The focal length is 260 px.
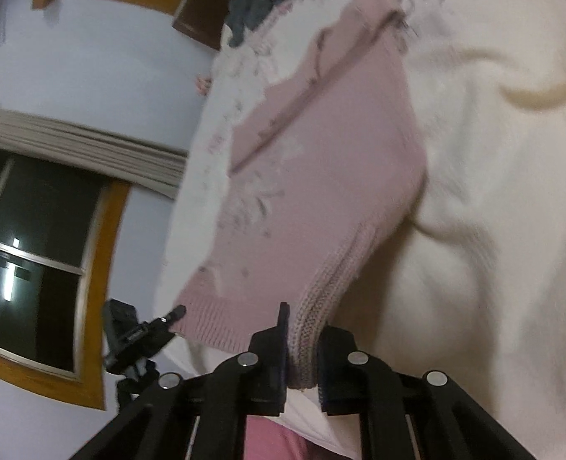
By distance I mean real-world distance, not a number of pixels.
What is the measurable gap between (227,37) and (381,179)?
1.597 metres

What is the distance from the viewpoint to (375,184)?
180mm

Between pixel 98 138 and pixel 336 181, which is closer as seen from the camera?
pixel 336 181

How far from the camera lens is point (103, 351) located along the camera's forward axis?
110.5 cm

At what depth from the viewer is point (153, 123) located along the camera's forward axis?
1575 mm

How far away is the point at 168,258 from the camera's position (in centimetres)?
84.2

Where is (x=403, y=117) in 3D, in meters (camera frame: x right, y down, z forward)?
(0.092, -0.089, 0.172)

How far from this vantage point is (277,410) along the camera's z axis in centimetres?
6.4

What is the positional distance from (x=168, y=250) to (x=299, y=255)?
0.777 m

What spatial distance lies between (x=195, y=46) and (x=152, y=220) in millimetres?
1454

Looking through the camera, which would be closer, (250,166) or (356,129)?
(356,129)

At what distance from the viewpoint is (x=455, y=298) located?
0.354ft

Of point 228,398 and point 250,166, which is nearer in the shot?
point 228,398

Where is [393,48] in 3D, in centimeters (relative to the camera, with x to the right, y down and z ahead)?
(10.6, -18.6, 19.5)

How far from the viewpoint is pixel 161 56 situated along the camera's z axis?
1.674 metres

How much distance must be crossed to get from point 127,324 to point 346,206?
1.300ft

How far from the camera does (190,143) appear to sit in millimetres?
1701

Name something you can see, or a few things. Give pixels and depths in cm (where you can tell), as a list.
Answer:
- window (29,259)
- cream blanket (510,167): 9.0 cm
